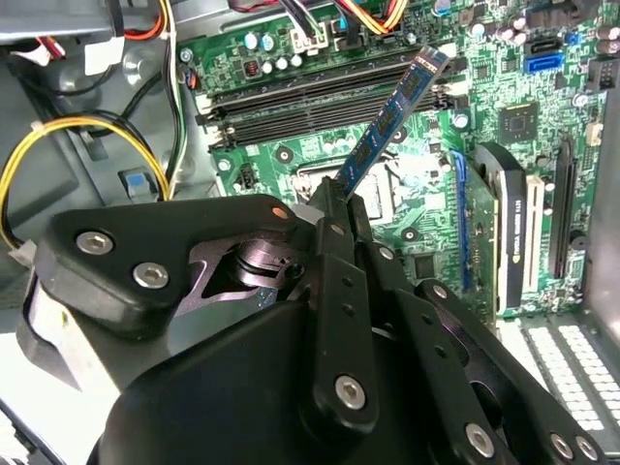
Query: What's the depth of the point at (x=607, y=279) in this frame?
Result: Looks like 10.0 in.
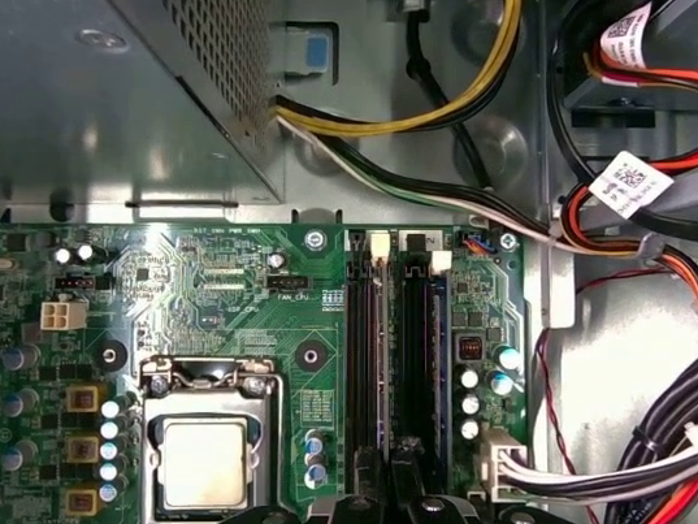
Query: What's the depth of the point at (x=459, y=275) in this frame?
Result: Looks like 7.6 in.
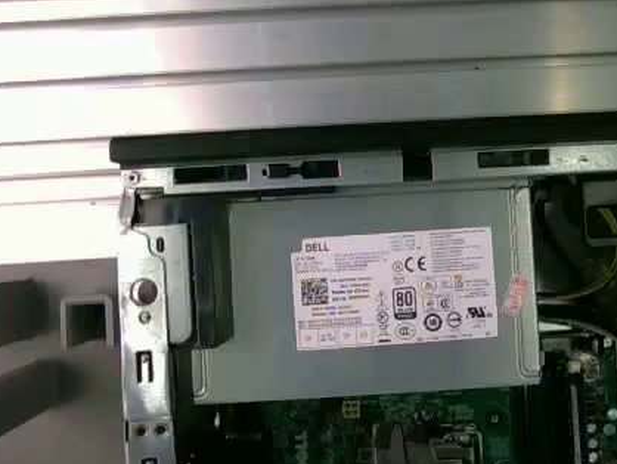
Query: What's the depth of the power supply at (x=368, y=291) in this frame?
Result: Looks like 8.8 in.
